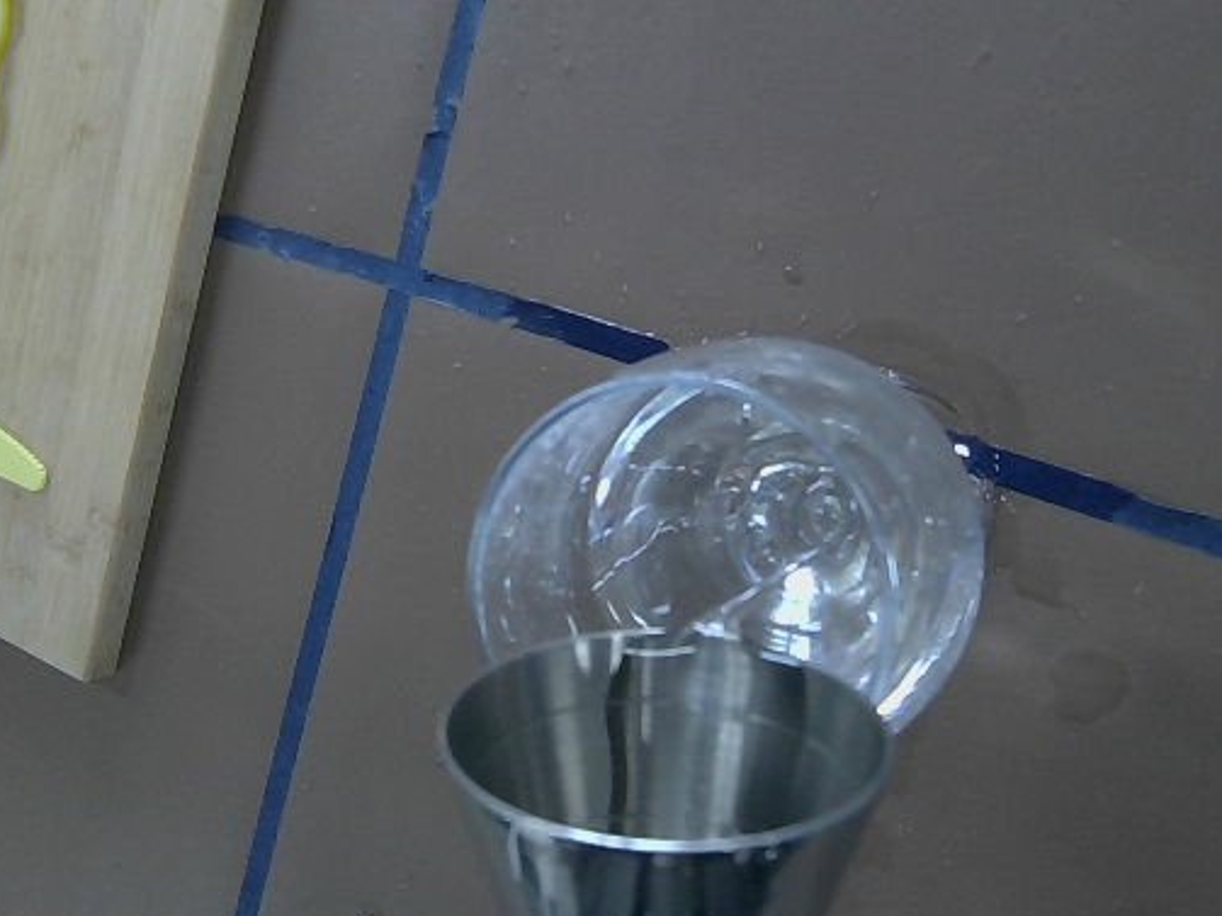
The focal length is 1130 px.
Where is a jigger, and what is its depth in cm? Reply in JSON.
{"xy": [669, 800], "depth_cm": 20.2}
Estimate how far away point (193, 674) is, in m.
0.45
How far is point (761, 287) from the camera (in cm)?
34.7
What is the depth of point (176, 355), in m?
0.43
